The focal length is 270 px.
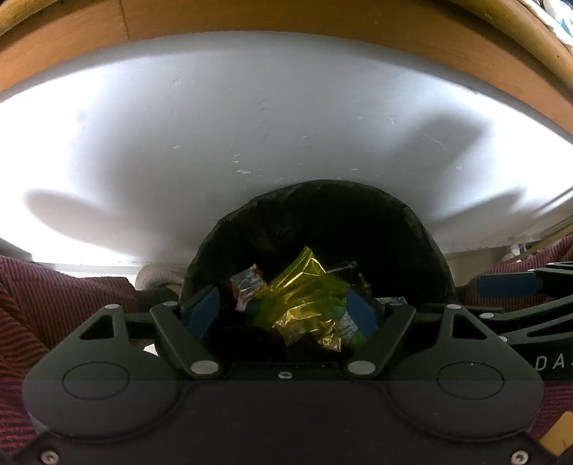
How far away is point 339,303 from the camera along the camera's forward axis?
0.362 meters

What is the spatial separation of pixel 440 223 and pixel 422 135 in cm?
27.7

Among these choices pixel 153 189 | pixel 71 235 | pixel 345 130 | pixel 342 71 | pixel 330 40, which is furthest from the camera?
pixel 71 235

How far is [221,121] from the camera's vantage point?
18.4 centimetres

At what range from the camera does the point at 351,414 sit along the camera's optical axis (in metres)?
0.042

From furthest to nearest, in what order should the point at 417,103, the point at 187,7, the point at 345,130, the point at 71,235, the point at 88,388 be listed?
the point at 71,235 → the point at 345,130 → the point at 417,103 → the point at 187,7 → the point at 88,388

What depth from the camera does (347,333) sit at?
1.133 feet

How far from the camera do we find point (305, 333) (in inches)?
14.84

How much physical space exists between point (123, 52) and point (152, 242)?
329 mm

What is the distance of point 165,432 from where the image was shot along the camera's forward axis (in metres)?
0.035

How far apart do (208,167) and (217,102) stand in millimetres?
80

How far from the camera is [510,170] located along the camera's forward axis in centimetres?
26.4

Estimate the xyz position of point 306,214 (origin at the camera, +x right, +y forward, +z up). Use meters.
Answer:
(0.025, 0.304, 0.013)

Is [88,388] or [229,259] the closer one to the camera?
[88,388]

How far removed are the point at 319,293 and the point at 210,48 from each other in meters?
0.331

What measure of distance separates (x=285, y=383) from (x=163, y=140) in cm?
20.3

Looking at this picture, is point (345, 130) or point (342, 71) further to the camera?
point (345, 130)

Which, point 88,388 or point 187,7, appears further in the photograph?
point 187,7

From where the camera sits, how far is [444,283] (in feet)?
0.852

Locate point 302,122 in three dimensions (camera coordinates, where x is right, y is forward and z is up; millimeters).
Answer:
(14, 195, 79)

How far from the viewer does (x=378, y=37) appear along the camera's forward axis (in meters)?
0.105

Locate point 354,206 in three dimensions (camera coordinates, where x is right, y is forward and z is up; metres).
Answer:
(0.080, 0.297, 0.022)

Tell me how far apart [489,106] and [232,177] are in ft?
0.835
